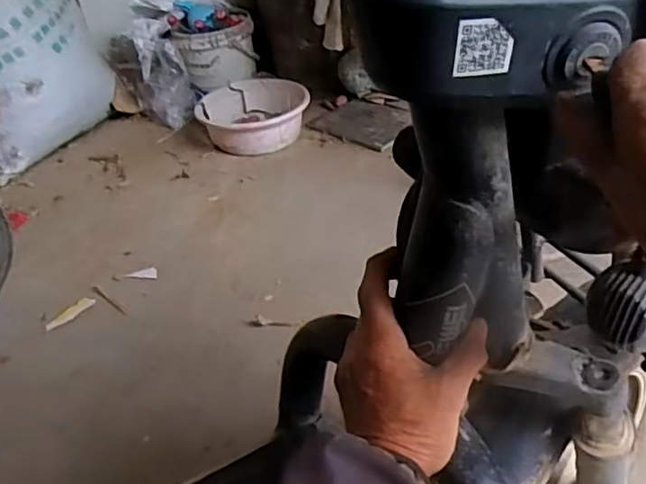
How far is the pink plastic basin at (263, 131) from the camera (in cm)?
176.9
